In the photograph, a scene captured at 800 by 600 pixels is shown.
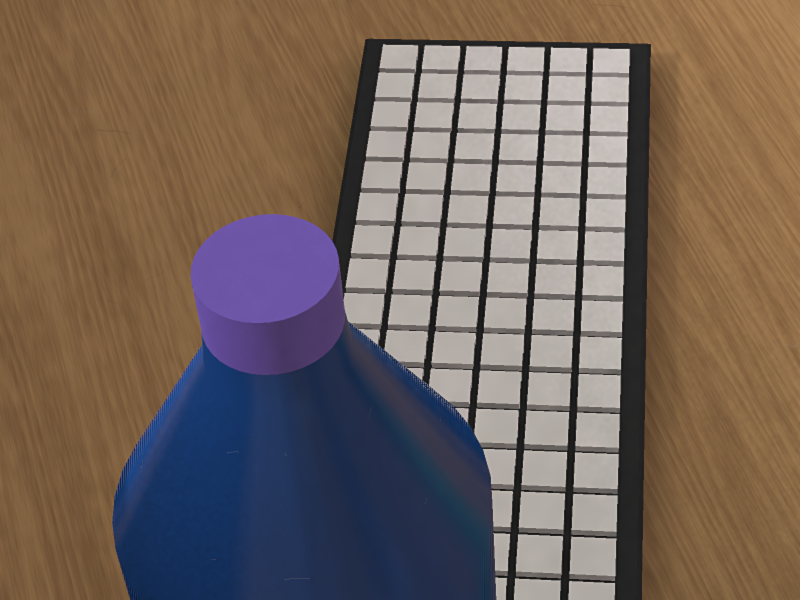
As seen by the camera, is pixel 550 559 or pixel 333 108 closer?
pixel 550 559

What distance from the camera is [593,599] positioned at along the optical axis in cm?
68.5

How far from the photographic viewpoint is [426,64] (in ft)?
2.886

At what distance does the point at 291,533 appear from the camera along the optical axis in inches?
16.30

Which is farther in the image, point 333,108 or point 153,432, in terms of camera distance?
point 333,108

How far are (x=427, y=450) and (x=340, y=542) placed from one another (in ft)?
0.097

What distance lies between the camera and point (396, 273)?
795mm

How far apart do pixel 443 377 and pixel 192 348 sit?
109 mm

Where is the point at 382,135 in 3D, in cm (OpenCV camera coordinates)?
(-0.8, -7.1, 85.0)

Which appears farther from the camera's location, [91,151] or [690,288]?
[91,151]

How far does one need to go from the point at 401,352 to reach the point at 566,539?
0.107 meters

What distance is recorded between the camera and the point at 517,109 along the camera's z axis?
2.809 ft

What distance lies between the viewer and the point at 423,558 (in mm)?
428

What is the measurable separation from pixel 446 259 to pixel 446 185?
4.4 centimetres

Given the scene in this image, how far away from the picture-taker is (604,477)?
0.720 meters

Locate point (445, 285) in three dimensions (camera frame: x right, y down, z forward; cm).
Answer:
(1.8, -0.6, 78.9)

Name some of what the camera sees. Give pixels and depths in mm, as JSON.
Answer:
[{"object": "keyboard", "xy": [515, 280], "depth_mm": 789}]

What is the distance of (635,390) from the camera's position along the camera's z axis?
2.463 ft
